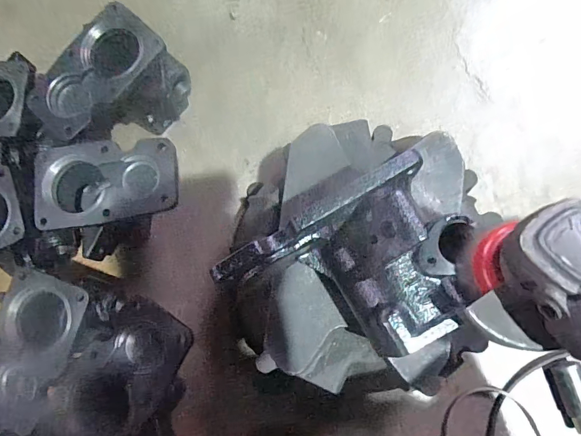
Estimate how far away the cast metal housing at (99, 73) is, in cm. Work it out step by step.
Edge pixels: (156, 32), (54, 141)
Physical span ≈ 22.2 cm
Apparent span = √((156 − 54)² + (141 − 32)²) = 149 px
Focal length ≈ 390 px
Distance = focal length × physical span / apparent span = 390 × 22.2 / 149 = 58.1 cm
